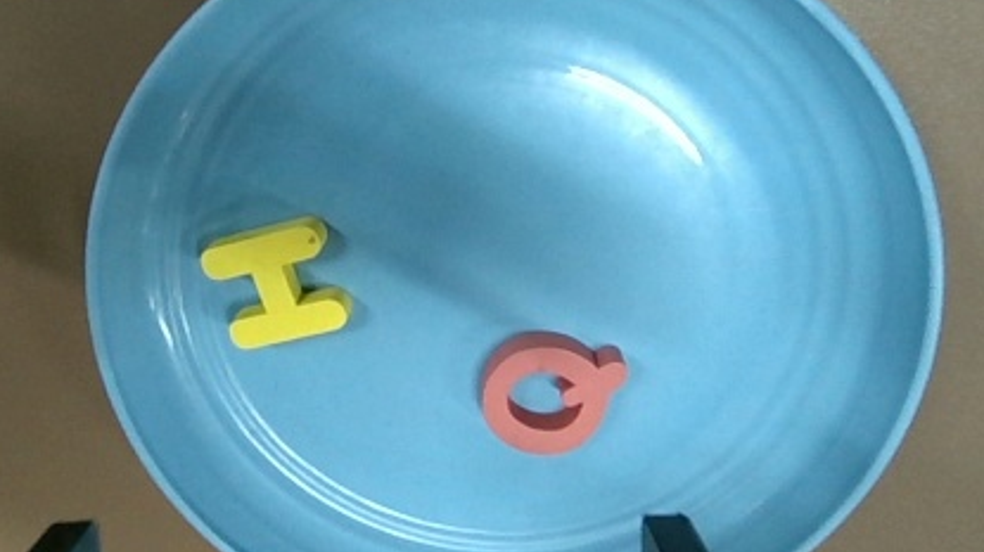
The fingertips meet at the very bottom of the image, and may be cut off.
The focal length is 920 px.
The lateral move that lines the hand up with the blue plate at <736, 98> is 8.1 cm right.
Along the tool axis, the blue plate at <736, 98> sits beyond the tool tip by 5.5 cm.
